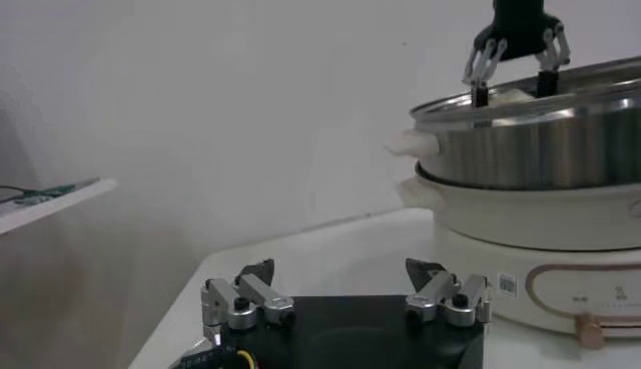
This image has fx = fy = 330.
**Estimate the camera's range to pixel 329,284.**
approx. 19.0 inches

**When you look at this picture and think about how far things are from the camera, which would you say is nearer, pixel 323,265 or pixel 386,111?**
pixel 323,265

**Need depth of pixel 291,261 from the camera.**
approx. 23.0 inches

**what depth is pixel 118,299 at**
approx. 30.3 inches

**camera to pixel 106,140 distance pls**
approx. 26.5 inches

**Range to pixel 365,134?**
approx. 26.4 inches

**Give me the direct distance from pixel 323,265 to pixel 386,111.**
approx. 12.9 inches

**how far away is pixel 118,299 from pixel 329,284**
approx. 22.7 inches

